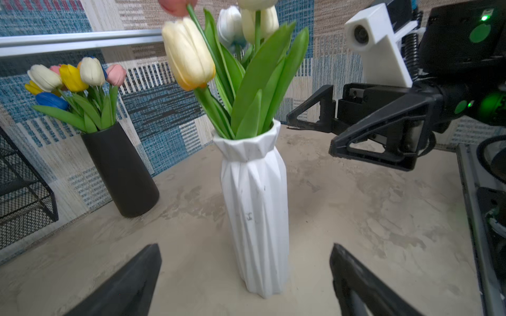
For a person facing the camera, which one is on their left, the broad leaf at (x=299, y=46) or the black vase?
the broad leaf
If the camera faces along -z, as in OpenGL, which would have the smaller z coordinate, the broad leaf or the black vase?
the black vase
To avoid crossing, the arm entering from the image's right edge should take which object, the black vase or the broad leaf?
the broad leaf
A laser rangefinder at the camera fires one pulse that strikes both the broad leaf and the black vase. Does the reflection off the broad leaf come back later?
no
